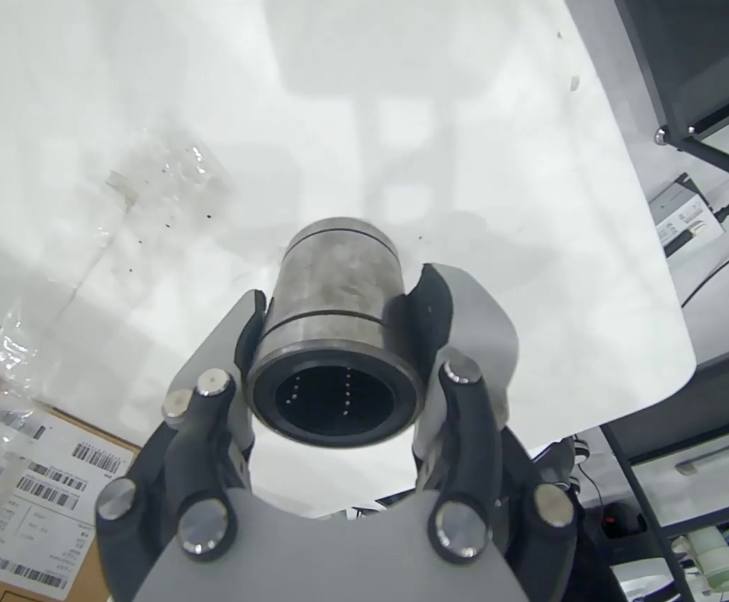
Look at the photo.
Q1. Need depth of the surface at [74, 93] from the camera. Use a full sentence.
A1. Seen from the camera, the surface at [74, 93] lies at a depth of 10.4 cm.

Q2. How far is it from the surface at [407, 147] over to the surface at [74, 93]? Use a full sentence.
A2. In the real scene, the surface at [407, 147] and the surface at [74, 93] are separated by 11.6 cm, point to point.

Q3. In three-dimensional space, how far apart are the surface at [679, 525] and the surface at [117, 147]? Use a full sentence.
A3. The surface at [679, 525] and the surface at [117, 147] are 126.1 cm apart.

